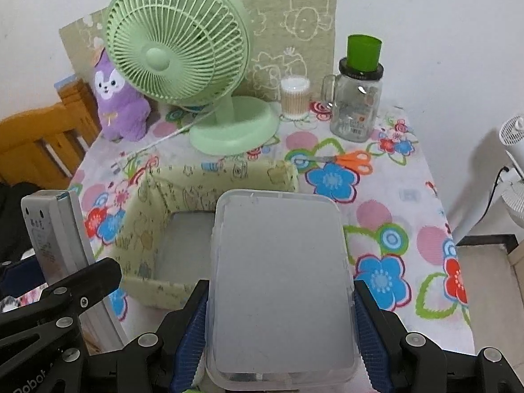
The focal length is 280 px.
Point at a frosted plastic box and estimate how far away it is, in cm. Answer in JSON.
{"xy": [279, 308], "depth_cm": 9.8}
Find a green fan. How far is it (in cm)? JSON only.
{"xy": [178, 34], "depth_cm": 24.8}
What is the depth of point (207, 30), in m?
0.250
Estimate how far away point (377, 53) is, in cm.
34.2
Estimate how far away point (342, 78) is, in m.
0.399
